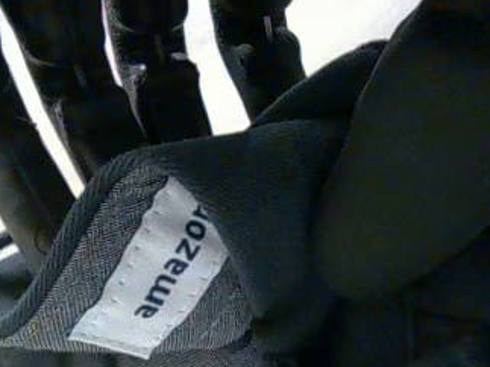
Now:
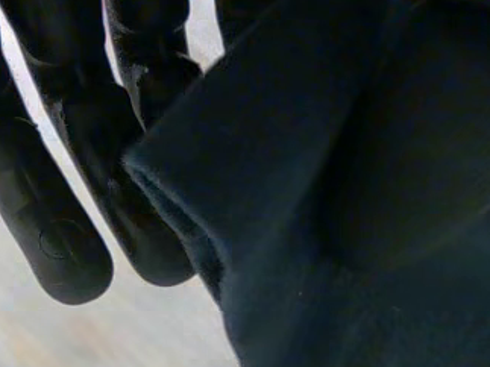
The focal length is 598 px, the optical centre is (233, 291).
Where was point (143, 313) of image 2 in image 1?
out of view
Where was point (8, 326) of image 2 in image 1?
out of view
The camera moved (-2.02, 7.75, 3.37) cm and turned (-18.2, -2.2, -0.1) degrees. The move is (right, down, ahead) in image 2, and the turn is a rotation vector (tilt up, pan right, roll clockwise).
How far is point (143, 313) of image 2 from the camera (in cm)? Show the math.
Match in image 1: out of view, so can't triangulate
Estimated depth: about 59.9 cm
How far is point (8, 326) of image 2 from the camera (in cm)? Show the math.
Match in image 1: out of view, so can't triangulate
Estimated depth: about 59.6 cm
